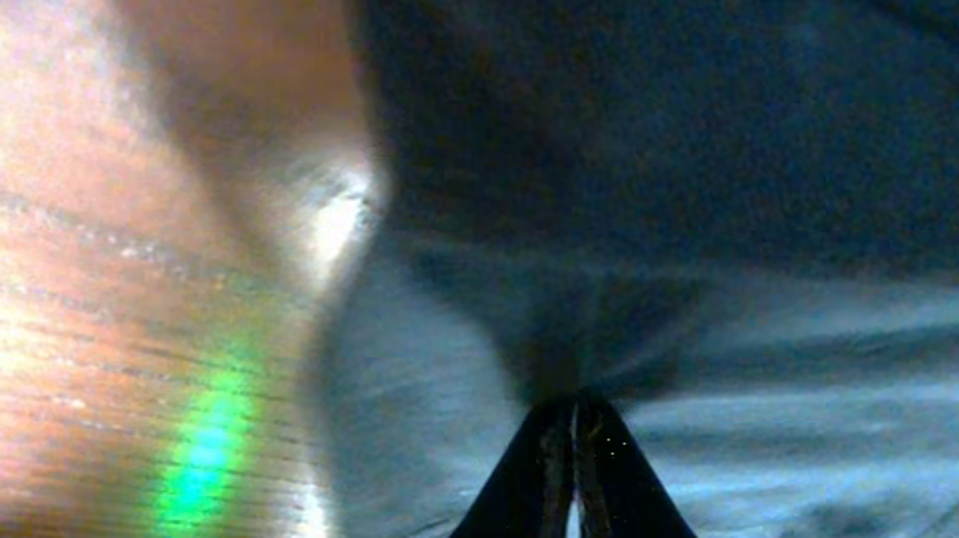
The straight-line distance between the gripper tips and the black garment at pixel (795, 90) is 0.059m.
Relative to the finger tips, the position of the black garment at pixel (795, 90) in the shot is higher.
